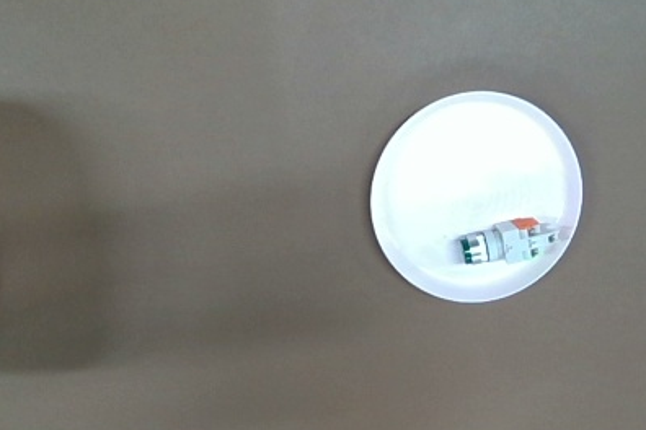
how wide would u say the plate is ~7.3 inches
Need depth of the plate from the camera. ~21.8 inches
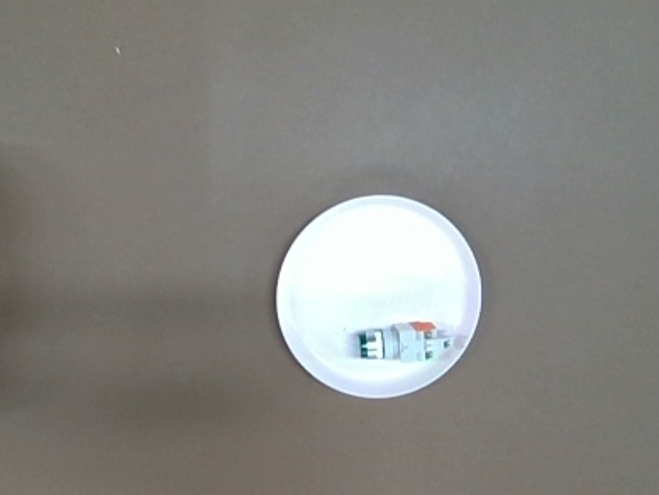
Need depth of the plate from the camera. ~23.7 inches
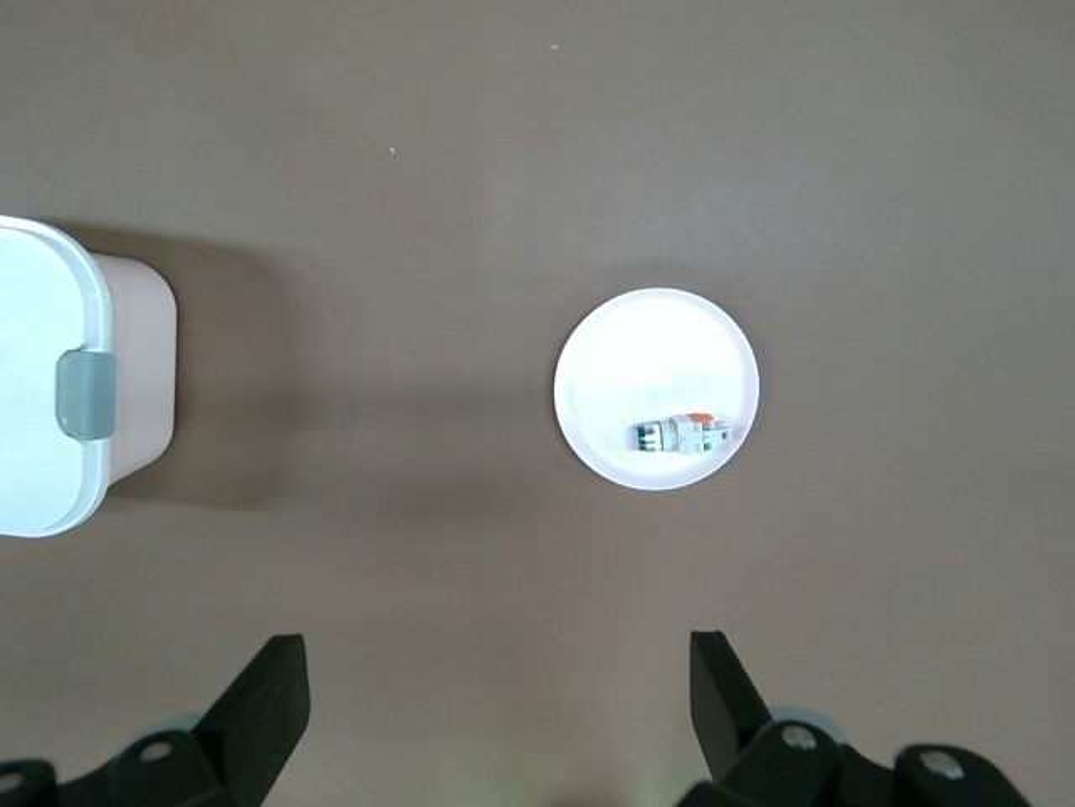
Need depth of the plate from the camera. ~23.5 inches
